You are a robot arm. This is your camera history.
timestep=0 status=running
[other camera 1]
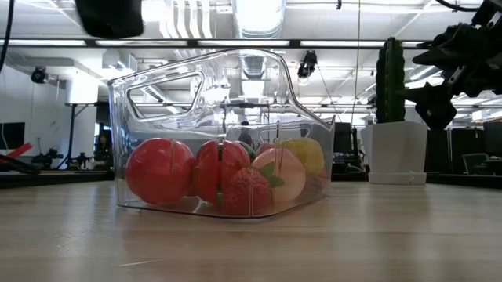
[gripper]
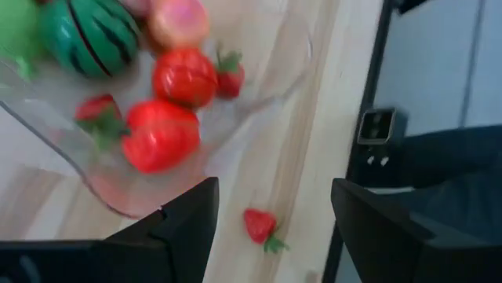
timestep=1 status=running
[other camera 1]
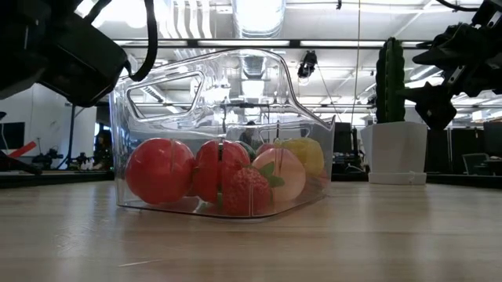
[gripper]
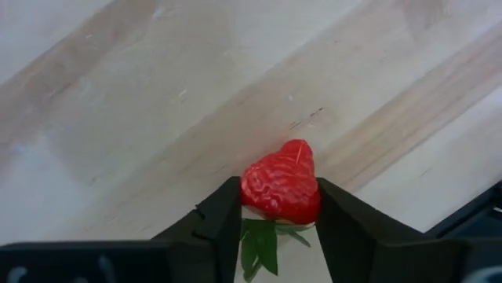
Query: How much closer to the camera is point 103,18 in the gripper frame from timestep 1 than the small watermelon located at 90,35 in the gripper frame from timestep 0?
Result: 0.092 m
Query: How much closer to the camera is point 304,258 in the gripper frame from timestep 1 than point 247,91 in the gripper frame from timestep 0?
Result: 0.133 m
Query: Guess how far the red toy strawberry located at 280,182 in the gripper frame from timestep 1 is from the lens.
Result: about 0.090 m
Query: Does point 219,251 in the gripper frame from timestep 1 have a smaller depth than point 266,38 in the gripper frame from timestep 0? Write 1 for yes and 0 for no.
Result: 1
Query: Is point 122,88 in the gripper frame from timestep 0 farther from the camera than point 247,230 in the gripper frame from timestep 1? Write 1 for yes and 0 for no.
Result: 1
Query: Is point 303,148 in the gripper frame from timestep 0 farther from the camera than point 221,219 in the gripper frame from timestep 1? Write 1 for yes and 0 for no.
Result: 1
